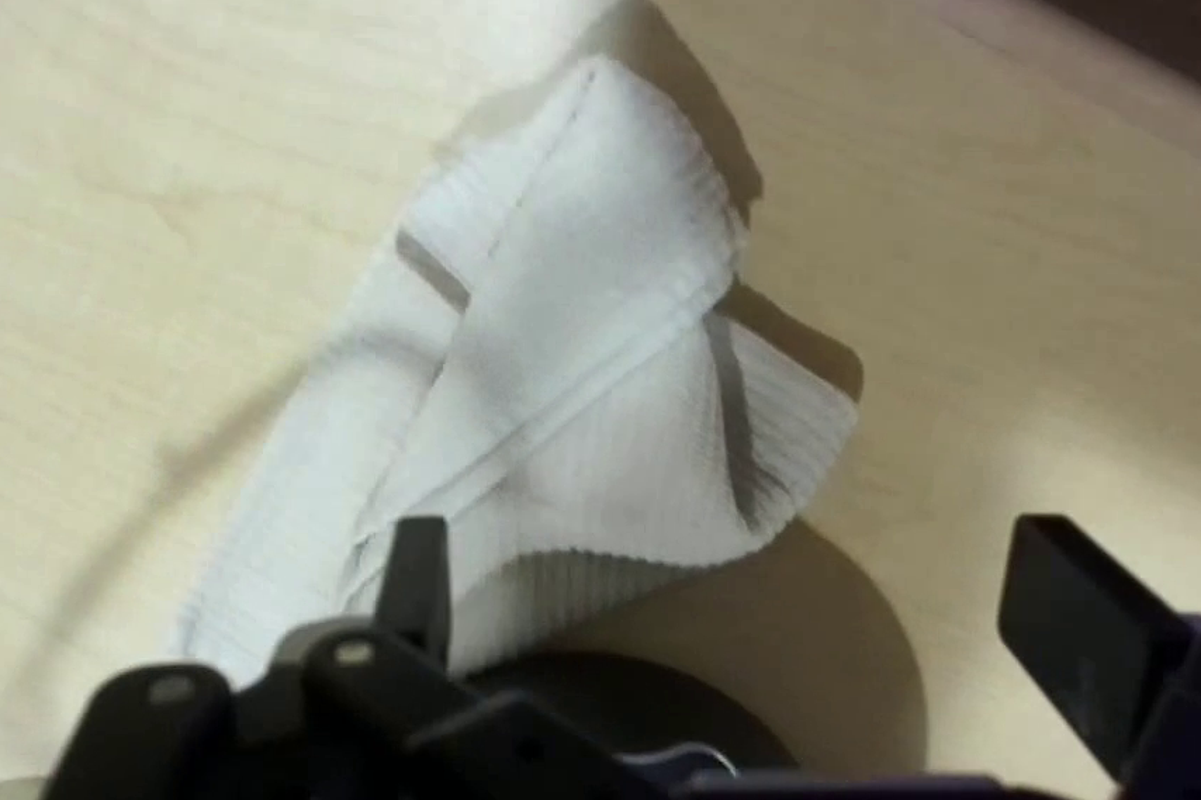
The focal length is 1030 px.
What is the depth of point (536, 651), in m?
0.40
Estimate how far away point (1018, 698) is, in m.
0.41
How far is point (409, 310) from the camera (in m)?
0.37
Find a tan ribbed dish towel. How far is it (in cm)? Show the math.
Location: (536, 400)
Opposite edges: (358, 286), (598, 610)
Apparent span = √((598 - 358)² + (610 - 286)²) = 403 px
True span ≈ 15.2 cm
Depth = focal length · true span / apparent span = 1030 · 15.2 / 403 = 38.8 cm
